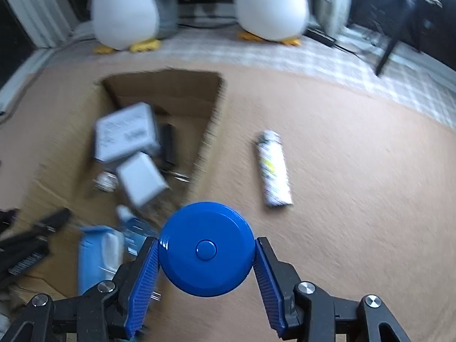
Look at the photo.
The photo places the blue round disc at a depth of 108 mm.
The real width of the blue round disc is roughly 47 mm.
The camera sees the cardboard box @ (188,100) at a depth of 249 mm.
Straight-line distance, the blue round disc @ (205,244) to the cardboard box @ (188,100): 187 mm.
